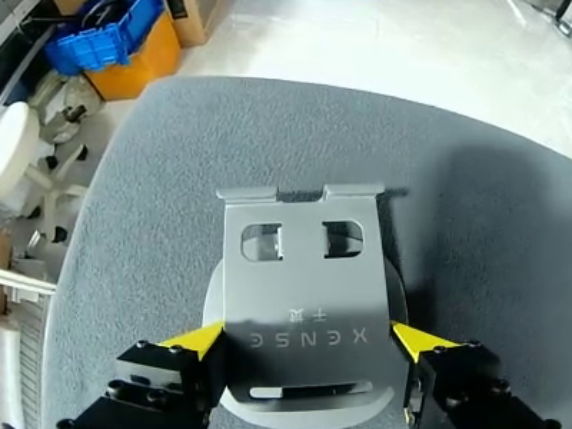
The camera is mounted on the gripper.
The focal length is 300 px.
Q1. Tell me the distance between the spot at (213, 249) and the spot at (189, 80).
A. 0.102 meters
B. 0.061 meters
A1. A

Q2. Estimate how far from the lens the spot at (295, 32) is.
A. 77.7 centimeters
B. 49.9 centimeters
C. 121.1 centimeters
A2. C

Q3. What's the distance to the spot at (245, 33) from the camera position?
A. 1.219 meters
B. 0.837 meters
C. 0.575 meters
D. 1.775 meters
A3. A

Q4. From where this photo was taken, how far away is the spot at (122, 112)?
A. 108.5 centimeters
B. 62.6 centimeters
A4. A

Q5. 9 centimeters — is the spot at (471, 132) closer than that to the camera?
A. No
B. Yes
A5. A

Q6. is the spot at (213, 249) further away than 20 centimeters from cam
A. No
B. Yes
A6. A

